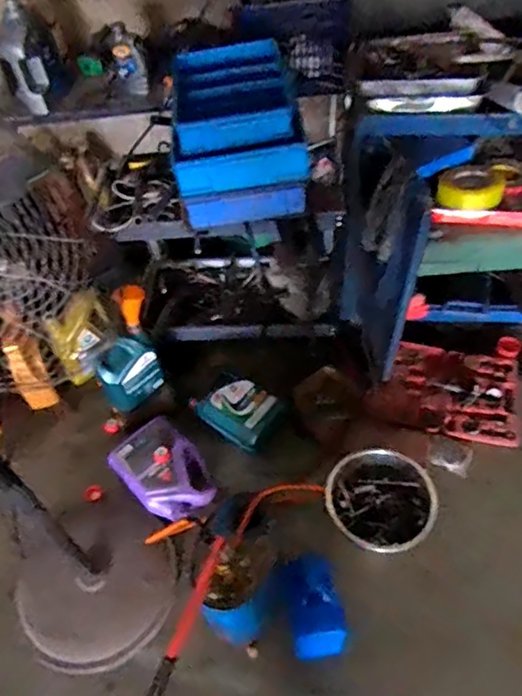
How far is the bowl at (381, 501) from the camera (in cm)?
141.8
